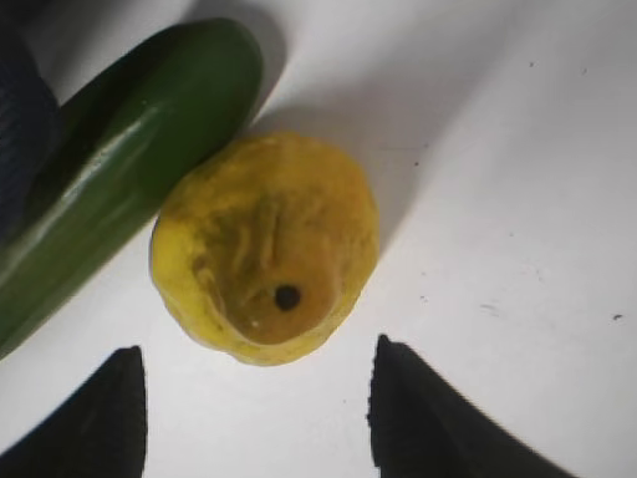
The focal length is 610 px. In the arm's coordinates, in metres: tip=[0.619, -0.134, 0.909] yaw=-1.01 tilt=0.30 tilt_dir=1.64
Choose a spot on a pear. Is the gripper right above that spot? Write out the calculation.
Pear: pixel (268, 244)
Spot straight below the gripper: (290, 315)
Error right in the picture ≈ -0.007 m
Error up in the picture ≈ 0.016 m
Picture right, in the arm's axes = (cos(yaw), sin(yaw)) = (cos(-1.01), sin(-1.01)) = (0.532, -0.847)
Picture up, in the arm's axes = (-sin(yaw), cos(yaw)) = (0.847, 0.532)
Move = error right · picture right + error up · picture up = -0.007 · (0.532, -0.847) + 0.016 · (0.847, 0.532) = (0.010, 0.014) m
New position = tip + move = (0.619, -0.134) + (0.010, 0.014) = (0.629, -0.120) m
Distance to move = √(0.010² + 0.014²) = 0.017 m
Lined up (within 0.02 m)? 0.017 < 0.02, so yes
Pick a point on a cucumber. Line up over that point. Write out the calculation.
Cucumber: pixel (91, 189)
Spot straight below the gripper: (290, 315)
Error right in the picture ≈ -0.069 m
Error up in the picture ≈ 0.023 m
Picture right, in the arm's axes = (cos(yaw), sin(yaw)) = (cos(-1.01), sin(-1.01)) = (0.532, -0.847)
Picture up, in the arm's axes = (-sin(yaw), cos(yaw)) = (0.847, 0.532)
Move = error right · picture right + error up · picture up = -0.069 · (0.532, -0.847) + 0.023 · (0.847, 0.532) = (-0.017, 0.071) m
New position = tip + move = (0.619, -0.134) + (-0.017, 0.071) = (0.602, -0.063) m
Distance to move = √((-0.017)² + 0.071²) = 0.073 m
Lined up to begin with (within 0.02 m)? 0.073 ≥ 0.02, so no
